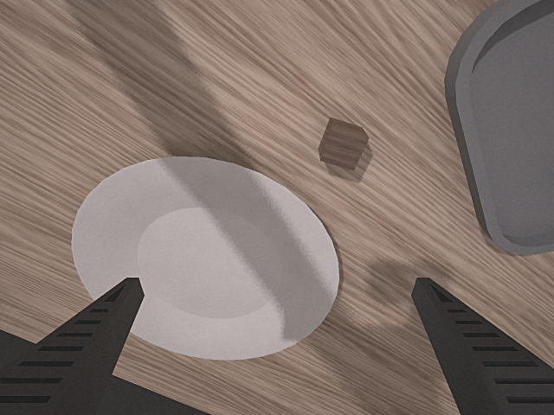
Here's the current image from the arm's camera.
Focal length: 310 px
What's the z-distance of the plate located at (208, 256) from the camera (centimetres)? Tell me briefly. About 29 cm from the camera.
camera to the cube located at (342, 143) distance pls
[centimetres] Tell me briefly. About 21 cm from the camera.
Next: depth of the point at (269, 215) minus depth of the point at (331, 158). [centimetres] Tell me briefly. Something like 4 cm.
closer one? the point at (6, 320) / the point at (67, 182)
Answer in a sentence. That would be the point at (67, 182).
